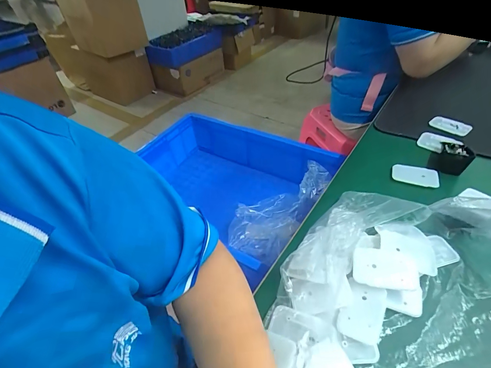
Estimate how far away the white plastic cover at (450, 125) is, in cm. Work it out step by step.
Edge pixels: (430, 119), (469, 132)
Actual size ≈ 8.4 cm
Size in the image = √((469 − 430)² + (132 − 119)²) = 41 px
Focal length ≈ 270 px
Distance = focal length × actual size ÷ size in the image = 270 × 8.4 ÷ 41 = 55.3 cm
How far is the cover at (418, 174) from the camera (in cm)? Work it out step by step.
Edge pixels: (391, 171), (439, 180)
Actual size ≈ 8.3 cm
Size in the image = √((439 − 391)² + (180 − 171)²) = 49 px
Distance = focal length × actual size ÷ size in the image = 270 × 8.3 ÷ 49 = 45.7 cm
